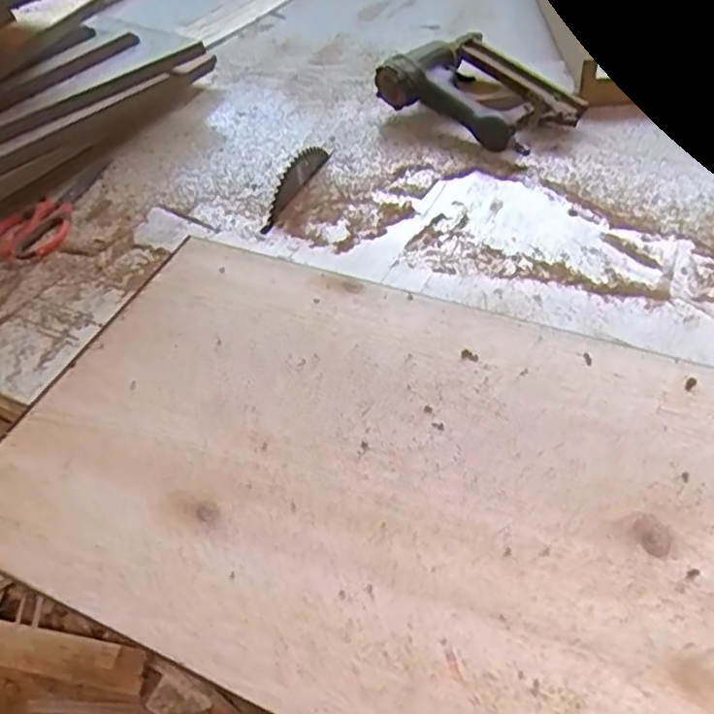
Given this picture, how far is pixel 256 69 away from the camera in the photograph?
0.99m

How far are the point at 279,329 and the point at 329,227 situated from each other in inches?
7.06

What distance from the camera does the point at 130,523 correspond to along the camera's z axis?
485 mm

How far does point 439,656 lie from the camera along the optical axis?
408 mm

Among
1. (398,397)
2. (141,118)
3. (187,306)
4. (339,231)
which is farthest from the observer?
(141,118)

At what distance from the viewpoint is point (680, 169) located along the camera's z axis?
744 mm

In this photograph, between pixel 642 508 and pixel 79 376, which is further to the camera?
pixel 79 376

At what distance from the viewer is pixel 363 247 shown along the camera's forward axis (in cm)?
70.0

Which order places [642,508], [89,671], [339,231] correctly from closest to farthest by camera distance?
1. [642,508]
2. [339,231]
3. [89,671]

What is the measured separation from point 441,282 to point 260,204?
25.1cm

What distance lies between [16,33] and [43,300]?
12.56 inches

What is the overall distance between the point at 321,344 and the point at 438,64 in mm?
464

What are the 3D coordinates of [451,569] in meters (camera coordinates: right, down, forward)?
(0.064, 0.145, 0.444)

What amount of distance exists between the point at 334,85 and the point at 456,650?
0.79 metres

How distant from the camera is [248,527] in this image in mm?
476

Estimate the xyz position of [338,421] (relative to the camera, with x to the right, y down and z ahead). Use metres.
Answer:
(-0.015, 0.052, 0.528)

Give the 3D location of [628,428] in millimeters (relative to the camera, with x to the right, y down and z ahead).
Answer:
(209, 55, 502)

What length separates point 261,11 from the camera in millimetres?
1159

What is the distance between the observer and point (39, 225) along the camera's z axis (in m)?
0.75

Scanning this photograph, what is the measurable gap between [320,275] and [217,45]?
0.60 meters

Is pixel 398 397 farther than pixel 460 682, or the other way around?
pixel 398 397

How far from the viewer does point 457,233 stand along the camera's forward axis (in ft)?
2.30

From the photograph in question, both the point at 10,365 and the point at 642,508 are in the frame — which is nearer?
the point at 642,508
